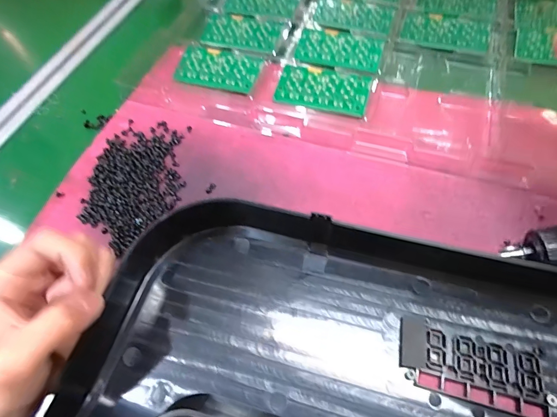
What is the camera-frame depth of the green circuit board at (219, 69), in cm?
39.1
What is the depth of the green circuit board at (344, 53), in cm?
39.8
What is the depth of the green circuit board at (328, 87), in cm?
36.4
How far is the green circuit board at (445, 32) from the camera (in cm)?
41.5
